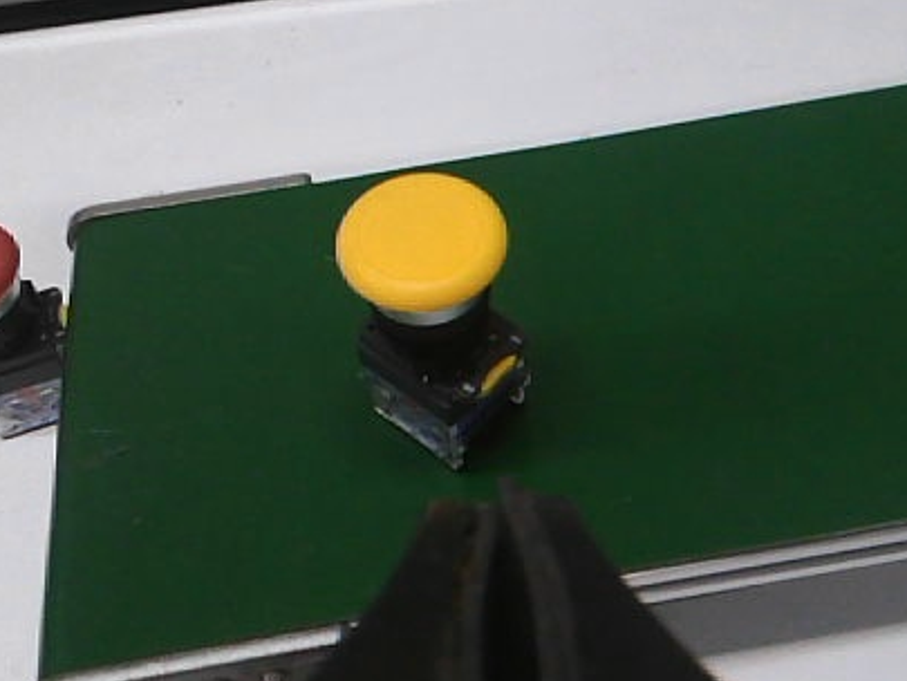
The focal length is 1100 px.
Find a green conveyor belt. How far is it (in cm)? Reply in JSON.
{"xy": [814, 319], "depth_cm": 31.4}
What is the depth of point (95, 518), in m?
0.292
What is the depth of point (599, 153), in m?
0.356
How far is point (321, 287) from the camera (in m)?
0.332
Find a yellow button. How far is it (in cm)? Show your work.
Pixel: (422, 245)
Endpoints: (337, 243), (507, 243)
Apparent size = 507 − 337 = 170 px
Real size ≈ 3.7 cm
Distance from the camera = focal length × real size ÷ apparent size = 1100 × 3.7 ÷ 170 = 23.9 cm
